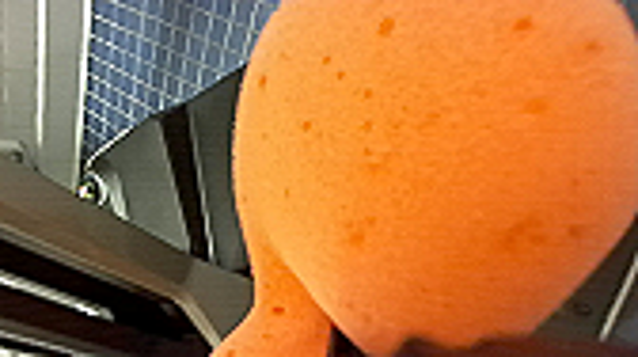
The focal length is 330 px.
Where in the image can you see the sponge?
(427, 172)

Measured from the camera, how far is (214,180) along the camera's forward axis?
437 millimetres

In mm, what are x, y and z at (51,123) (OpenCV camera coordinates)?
(-718, -162, 914)

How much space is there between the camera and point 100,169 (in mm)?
494

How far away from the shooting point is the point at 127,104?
0.861 meters

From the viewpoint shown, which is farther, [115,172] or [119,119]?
[119,119]

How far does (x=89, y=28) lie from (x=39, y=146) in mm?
353

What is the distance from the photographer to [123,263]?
198 mm

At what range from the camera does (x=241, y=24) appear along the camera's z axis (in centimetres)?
64.8

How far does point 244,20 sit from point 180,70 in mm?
207

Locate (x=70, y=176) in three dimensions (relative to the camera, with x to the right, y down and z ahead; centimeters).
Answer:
(-73.6, -1.5, 101.2)

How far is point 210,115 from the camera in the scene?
1.451 feet

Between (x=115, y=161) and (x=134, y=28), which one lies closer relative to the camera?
(x=115, y=161)

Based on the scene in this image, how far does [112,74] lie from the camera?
2.831 ft

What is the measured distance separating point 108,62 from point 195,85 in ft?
1.029

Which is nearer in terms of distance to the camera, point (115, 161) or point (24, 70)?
point (115, 161)

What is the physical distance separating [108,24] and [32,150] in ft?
1.349

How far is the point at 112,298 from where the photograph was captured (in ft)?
0.694
